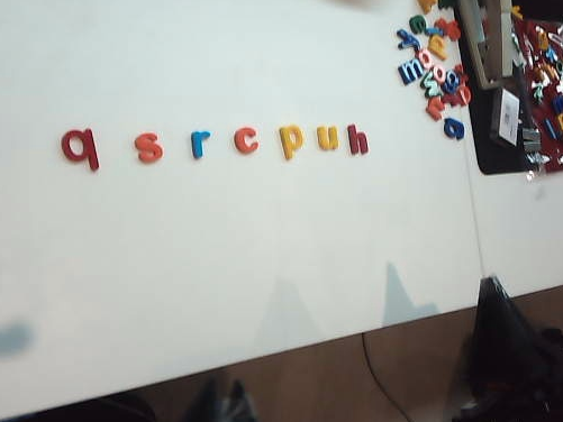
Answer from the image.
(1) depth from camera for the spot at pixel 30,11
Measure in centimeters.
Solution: About 37.8 cm from the camera.
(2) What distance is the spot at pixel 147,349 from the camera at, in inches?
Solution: Close to 15.7 in.
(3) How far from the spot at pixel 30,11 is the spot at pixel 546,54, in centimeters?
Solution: Approximately 71.4 cm.
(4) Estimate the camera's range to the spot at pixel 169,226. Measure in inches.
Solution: Approximately 16.6 in.
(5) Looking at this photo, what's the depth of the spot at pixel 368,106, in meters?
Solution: I'd say 0.565 m.
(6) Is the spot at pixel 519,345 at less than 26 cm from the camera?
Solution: no
